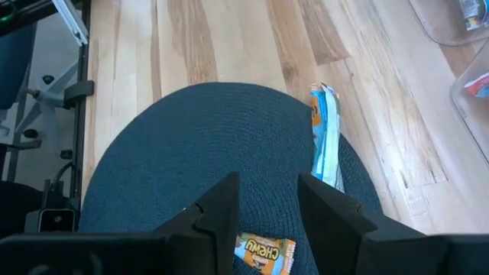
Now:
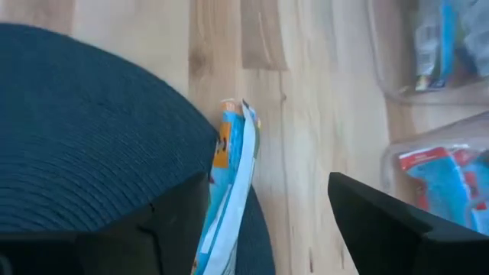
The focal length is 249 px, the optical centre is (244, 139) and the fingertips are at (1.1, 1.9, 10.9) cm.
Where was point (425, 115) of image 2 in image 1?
out of view
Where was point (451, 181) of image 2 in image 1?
out of view
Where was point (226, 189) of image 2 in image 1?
[323, 135]
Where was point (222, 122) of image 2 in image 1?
[311, 99]
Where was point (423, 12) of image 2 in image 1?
out of view
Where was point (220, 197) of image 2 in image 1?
[321, 141]
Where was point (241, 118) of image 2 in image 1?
[322, 92]
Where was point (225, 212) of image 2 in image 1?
[326, 147]
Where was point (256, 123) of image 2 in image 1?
[335, 95]
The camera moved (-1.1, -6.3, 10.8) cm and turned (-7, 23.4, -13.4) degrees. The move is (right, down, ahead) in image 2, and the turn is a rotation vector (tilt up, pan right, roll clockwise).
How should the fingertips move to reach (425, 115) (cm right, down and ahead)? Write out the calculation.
Same point in image 1: out of view, so can't triangulate
Depth ≈ 22.9 cm
Right of the camera ≈ 16.9 cm
Down from the camera ≈ -2.2 cm
Offset = (right, down, depth) − fingertips = (16.9, -2.2, 22.9) − (1.1, 1.9, 10.9) = (15.8, -4.1, 12.0) cm
Between the fingers? no
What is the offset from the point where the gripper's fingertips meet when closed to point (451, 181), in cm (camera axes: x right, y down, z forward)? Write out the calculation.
Same point in image 1: out of view, so can't triangulate
Depth ≈ 18.9 cm
Right of the camera ≈ 15.9 cm
Down from the camera ≈ 3.2 cm
Offset = (right, down, depth) − fingertips = (15.9, 3.2, 18.9) − (1.1, 1.9, 10.9) = (14.8, 1.3, 8.0) cm
Between the fingers? no
